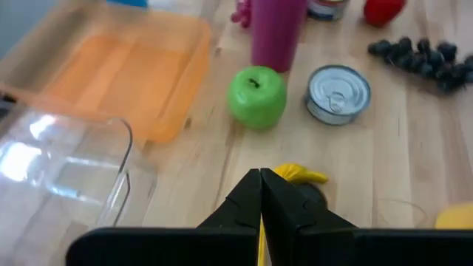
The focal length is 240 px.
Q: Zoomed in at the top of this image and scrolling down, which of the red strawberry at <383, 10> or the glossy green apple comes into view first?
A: The red strawberry
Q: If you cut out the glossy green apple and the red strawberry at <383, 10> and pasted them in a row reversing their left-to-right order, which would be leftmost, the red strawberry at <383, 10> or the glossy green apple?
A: The red strawberry
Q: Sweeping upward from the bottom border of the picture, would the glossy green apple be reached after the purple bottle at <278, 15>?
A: No
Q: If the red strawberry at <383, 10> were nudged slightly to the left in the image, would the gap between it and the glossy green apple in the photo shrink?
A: Yes
